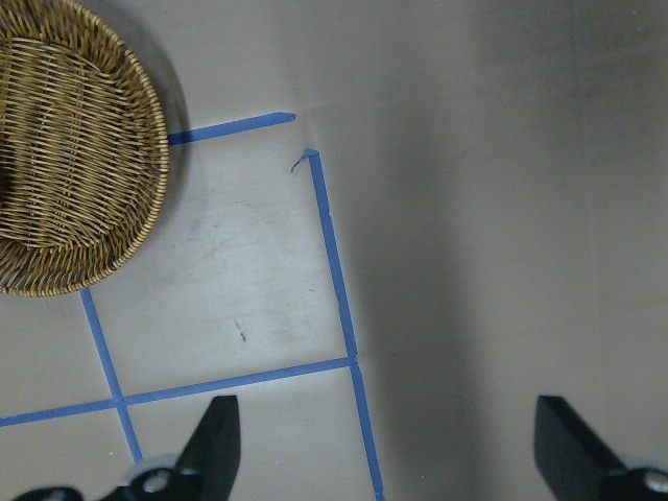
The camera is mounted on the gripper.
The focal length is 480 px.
[request] Estimate the real-world distance between the basket located at <73, 157> and the surface at <476, 173>. Give it in cm. Round it.
[reply] About 35 centimetres
[request] Camera-to-basket located at <73, 157> range in cm? Round it.
[reply] About 42 centimetres
[request] Depth reading at the surface at <203, 172> in cm? Round it.
[reply] About 43 centimetres
[request] For this image, determine the depth of the surface at <626, 231>. Give it in cm. Round it.
[reply] About 44 centimetres
[request] What's the z-distance of the surface at <102, 272> from the camera in cm? Round it.
[reply] About 41 centimetres
[request] How far is the surface at <269, 123> from me, looking through this camera in cm? Round it.
[reply] About 42 centimetres
[request] Estimate depth: the surface at <476, 173>. Give it in cm. Round it.
[reply] About 43 centimetres
[request] What's the depth to the surface at <396, 312> in cm? Round it.
[reply] About 46 centimetres
